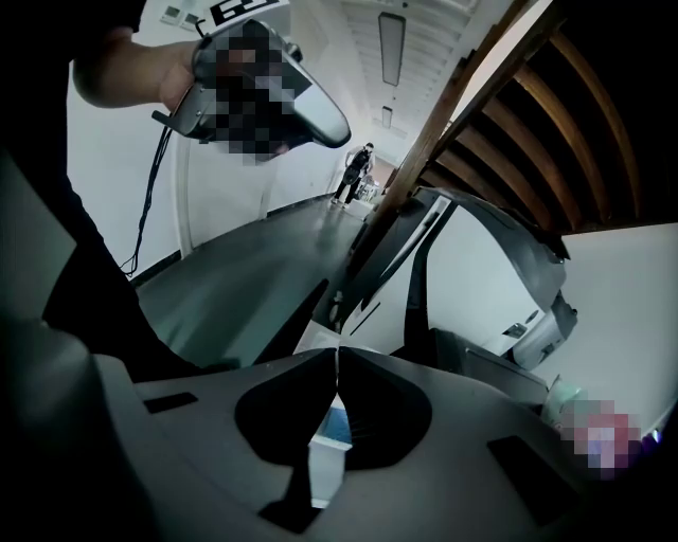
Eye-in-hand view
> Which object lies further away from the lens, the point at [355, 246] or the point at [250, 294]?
The point at [355, 246]
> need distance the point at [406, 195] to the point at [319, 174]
Approx. 2.03m
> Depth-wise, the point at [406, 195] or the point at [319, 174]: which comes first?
The point at [406, 195]
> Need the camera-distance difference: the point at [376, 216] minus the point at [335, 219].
Approx. -1.38m
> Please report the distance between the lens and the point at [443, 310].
Approx. 0.37m
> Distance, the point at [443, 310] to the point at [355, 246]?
Approx. 1.69m
